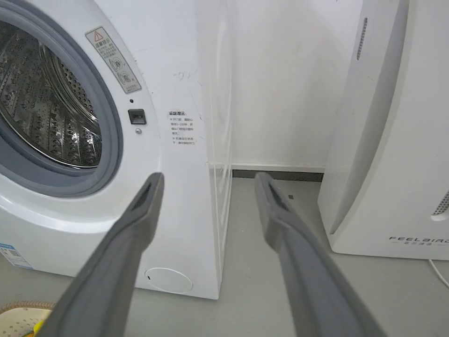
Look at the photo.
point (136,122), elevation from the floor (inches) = 18.8
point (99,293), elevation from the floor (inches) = 21.6
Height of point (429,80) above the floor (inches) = 19.3
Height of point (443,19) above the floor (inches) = 22.7
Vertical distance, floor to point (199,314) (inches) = 0.0
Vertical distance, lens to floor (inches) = 23.9
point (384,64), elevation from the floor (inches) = 19.9
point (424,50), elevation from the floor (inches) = 21.0
